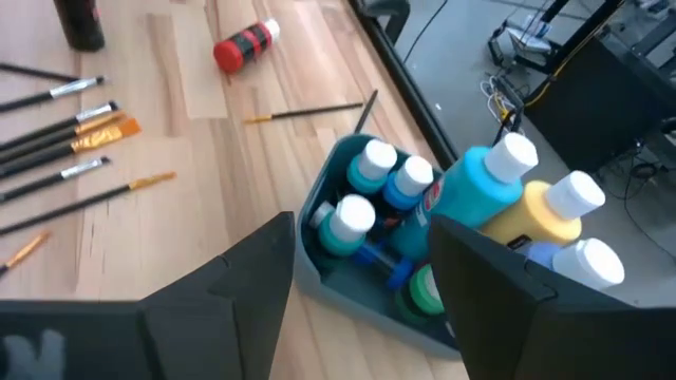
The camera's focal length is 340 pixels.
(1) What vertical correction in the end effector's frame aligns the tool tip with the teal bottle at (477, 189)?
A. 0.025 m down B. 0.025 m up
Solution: A. 0.025 m down
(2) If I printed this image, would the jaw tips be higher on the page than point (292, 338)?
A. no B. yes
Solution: B. yes
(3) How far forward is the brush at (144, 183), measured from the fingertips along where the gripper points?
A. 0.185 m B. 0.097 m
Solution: A. 0.185 m
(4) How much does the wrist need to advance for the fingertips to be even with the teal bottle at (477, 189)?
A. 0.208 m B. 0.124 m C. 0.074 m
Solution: B. 0.124 m
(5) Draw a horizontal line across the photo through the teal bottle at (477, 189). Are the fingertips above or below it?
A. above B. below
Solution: B. below
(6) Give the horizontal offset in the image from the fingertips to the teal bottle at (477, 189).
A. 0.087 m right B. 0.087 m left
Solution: A. 0.087 m right
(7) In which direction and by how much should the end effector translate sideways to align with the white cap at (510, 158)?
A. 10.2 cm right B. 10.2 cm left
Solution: A. 10.2 cm right
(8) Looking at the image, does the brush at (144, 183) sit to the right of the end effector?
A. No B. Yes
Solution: A. No
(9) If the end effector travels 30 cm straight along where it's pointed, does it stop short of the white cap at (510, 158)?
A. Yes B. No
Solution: B. No
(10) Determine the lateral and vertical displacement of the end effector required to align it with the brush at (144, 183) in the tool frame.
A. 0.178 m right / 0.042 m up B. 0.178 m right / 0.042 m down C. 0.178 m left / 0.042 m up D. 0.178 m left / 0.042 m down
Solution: D. 0.178 m left / 0.042 m down
